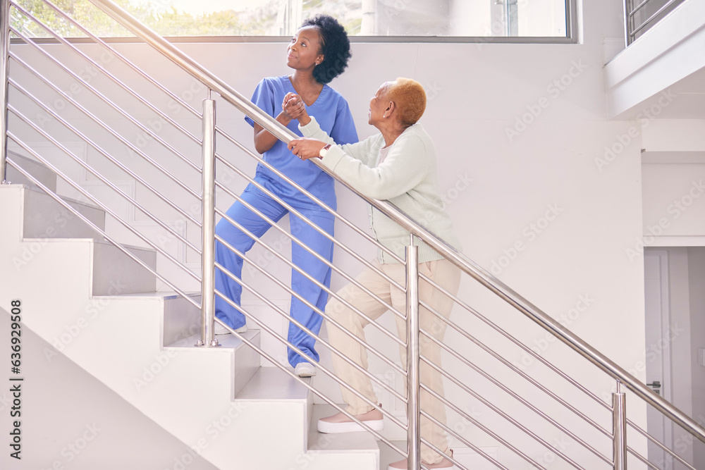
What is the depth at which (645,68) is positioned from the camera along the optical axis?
237cm

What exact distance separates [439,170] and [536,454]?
4.87 ft

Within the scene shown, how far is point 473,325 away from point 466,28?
5.15 feet

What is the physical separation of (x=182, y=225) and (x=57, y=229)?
851 mm

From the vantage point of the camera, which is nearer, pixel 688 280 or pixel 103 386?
pixel 103 386

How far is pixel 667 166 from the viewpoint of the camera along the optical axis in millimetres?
2969

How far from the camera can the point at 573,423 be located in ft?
8.57

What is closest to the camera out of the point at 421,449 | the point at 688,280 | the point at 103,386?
the point at 421,449

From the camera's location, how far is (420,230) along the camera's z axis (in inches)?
59.4

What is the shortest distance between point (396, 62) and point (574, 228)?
1.24m

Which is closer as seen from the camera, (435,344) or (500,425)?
(435,344)

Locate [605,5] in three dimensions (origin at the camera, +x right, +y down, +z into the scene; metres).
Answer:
(1.32, -1.20, 2.74)

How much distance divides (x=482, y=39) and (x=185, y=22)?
155 centimetres

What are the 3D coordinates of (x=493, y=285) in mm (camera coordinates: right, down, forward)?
(411, 146, 1539)

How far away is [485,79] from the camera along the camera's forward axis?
8.87 ft

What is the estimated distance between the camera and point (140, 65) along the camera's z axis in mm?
2654

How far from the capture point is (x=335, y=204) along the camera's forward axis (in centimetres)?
233

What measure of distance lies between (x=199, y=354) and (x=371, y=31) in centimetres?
201

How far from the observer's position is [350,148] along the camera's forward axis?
6.79ft

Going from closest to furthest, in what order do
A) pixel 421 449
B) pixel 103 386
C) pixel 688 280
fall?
pixel 421 449, pixel 103 386, pixel 688 280

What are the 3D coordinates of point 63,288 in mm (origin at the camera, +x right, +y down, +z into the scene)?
(-799, 148, 1456)

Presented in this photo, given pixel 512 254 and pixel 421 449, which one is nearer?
pixel 421 449

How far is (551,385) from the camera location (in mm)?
2607
